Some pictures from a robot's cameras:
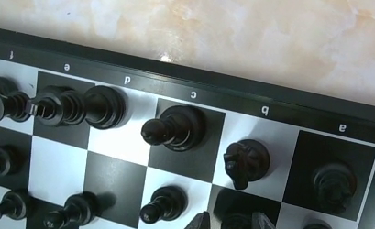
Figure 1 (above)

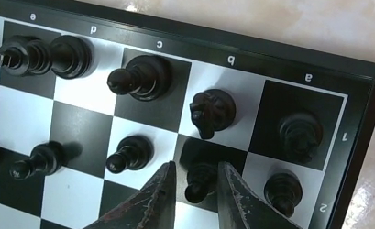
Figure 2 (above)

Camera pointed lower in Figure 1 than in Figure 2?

no

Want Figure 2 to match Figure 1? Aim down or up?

up

